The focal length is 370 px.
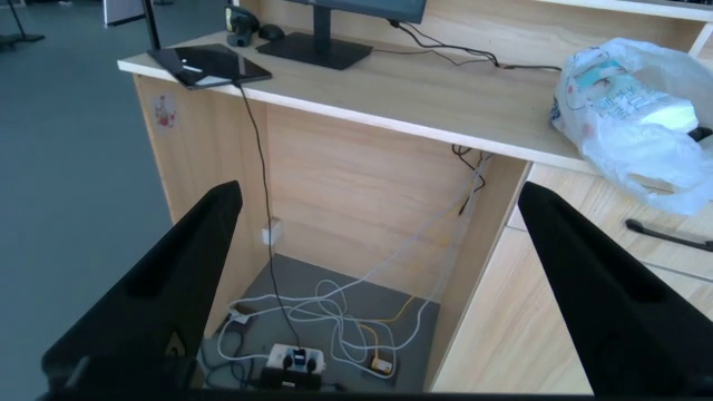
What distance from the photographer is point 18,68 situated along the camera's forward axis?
8.104 ft

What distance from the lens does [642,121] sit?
45.9cm

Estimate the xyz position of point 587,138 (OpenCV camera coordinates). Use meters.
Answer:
(0.317, -0.102, 0.514)

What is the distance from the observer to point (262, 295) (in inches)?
55.19

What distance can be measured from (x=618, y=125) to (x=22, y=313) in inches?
66.36

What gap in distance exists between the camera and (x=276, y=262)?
4.985ft

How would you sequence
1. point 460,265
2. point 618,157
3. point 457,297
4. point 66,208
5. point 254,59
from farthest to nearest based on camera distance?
1. point 66,208
2. point 460,265
3. point 457,297
4. point 254,59
5. point 618,157

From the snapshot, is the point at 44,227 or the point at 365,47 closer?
the point at 365,47

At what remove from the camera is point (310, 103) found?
1.942ft

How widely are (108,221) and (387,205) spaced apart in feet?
4.026

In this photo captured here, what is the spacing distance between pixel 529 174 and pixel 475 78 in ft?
1.042

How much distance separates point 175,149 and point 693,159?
92.7 cm

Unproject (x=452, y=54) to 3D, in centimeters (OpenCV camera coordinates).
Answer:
(23.2, -39.1, 91.2)

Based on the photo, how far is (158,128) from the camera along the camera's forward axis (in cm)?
78.1

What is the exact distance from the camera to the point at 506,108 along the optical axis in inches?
26.08

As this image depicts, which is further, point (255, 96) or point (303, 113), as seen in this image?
point (303, 113)

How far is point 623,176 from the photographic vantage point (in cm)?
49.2

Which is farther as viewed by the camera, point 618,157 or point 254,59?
point 254,59

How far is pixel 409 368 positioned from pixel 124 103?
229.6 centimetres

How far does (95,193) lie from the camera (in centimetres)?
169.8

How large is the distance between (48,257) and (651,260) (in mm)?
1839

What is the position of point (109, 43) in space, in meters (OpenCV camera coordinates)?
(-1.981, -1.337, 2.891)

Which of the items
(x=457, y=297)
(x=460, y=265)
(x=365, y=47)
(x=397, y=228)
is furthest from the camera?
(x=397, y=228)
